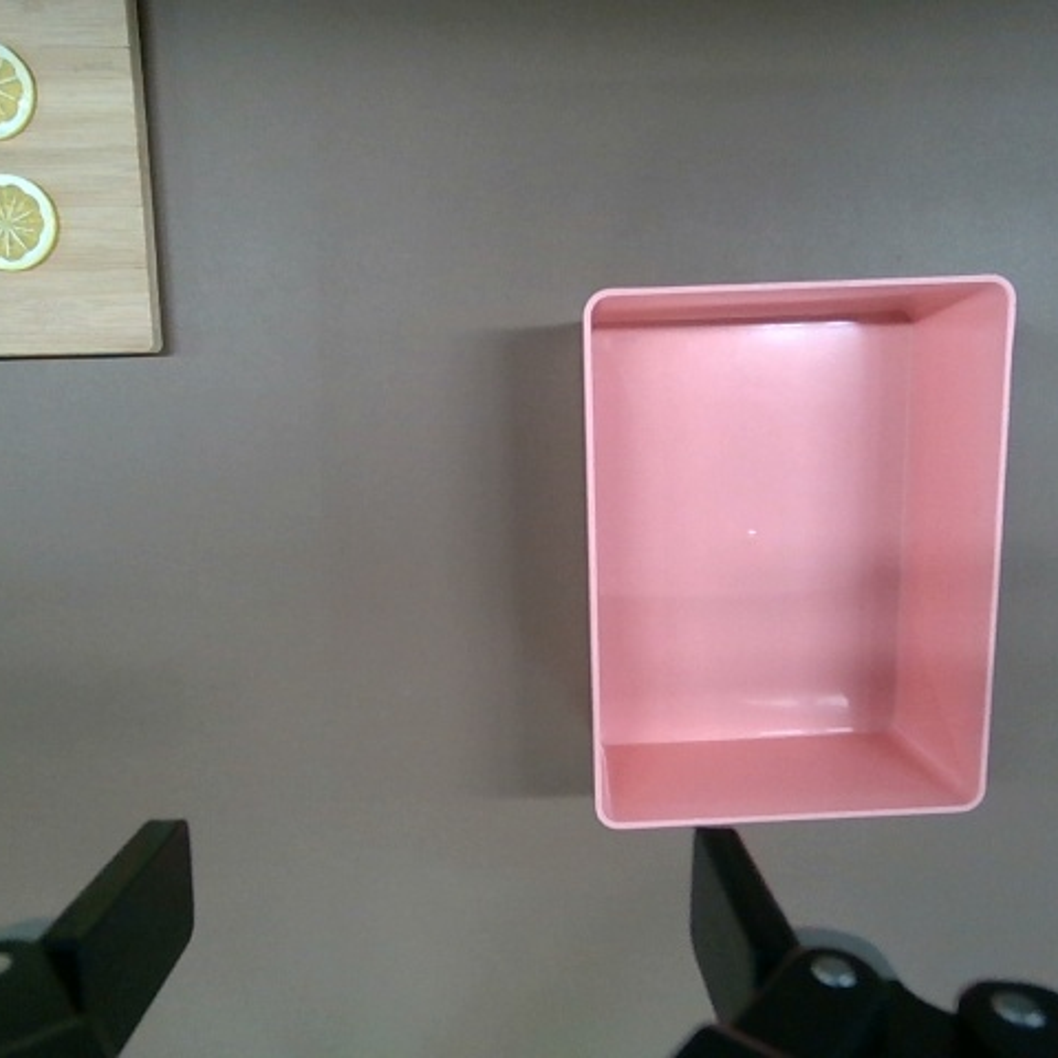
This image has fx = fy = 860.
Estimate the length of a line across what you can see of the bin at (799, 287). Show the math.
Actual span ≈ 25.4 cm
Edge pixels: (589, 558), (999, 548)
Span in the image = sqrt((999 - 589)^2 + (558 - 548)^2) = 410 px
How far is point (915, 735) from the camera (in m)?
0.594
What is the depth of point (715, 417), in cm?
58.1
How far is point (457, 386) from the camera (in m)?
0.576
